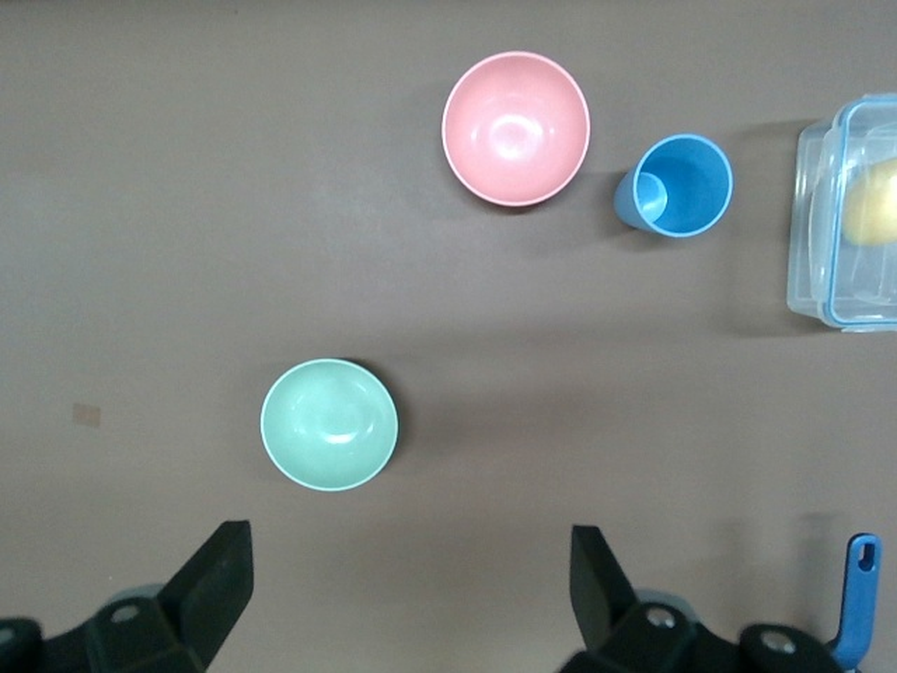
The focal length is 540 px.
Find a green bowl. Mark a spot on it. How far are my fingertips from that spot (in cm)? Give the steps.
Where the fingertips would meet: at (416, 536), depth ≈ 16.4 cm
Green bowl: at (328, 412), depth ≈ 57.8 cm
Forward = object depth - fingertip depth = 57.8 - 16.4 = 41.4 cm
Right of the fingertips ≈ -12.1 cm
Down from the fingertips ≈ 1.9 cm
Straight-line distance = √(forward² + right² + down²) = √(41.4² + (-12.1)² + 1.9²) = 43.2 cm
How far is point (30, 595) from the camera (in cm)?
61.9
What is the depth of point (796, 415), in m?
0.58
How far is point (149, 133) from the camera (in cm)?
54.1
